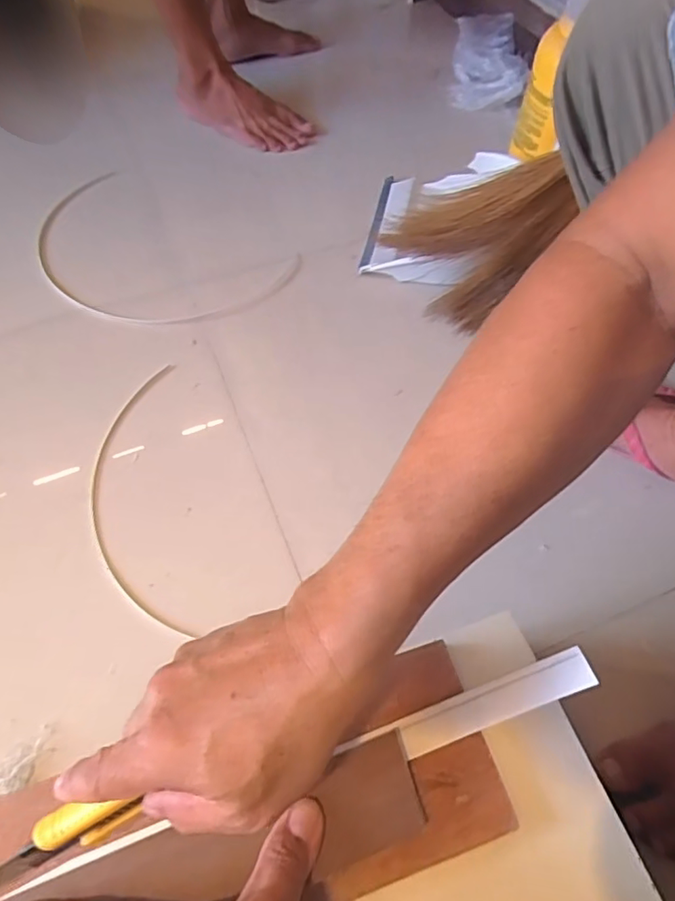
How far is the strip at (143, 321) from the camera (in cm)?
76.0
